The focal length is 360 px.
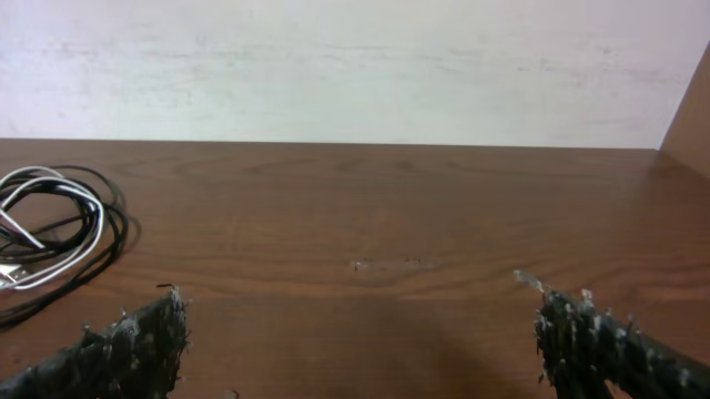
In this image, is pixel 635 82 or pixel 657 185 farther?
pixel 635 82

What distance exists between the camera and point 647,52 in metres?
0.552

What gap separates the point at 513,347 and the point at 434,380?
7.4 centimetres

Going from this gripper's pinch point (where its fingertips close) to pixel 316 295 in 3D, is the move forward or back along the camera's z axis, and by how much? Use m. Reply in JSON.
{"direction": "forward", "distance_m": 0.229}

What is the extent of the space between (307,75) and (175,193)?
26.3 centimetres

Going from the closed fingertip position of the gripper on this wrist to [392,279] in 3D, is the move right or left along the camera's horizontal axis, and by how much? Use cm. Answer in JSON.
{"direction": "right", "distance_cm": 3.9}

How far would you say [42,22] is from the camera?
20.48 inches

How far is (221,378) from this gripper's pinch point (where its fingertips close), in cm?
20.8

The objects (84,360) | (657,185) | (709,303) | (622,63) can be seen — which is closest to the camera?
(84,360)

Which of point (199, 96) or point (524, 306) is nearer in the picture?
point (524, 306)

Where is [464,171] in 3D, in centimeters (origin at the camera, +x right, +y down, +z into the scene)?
(17.0, -4.0, 54.4)

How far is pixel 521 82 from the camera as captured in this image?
0.573m

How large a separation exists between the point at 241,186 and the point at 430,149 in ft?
1.041

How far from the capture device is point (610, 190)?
1.654 feet

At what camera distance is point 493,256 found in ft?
1.238

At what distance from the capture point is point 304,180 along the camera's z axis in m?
0.507

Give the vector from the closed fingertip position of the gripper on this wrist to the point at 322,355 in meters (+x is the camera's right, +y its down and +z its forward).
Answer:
(-0.022, 0.086, 0.179)

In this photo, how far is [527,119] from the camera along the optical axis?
604mm

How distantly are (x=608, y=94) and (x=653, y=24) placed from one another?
10.7 cm

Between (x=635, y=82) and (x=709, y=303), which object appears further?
(x=635, y=82)

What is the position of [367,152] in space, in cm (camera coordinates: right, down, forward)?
(2.7, -7.5, 59.5)

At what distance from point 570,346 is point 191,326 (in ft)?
0.951

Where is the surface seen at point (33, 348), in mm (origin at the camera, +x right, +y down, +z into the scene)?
(-241, 115, 270)

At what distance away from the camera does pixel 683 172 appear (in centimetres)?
55.9

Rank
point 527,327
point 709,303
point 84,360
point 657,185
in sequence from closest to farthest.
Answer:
point 84,360
point 527,327
point 709,303
point 657,185

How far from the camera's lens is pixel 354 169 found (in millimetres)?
542

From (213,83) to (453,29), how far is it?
377mm
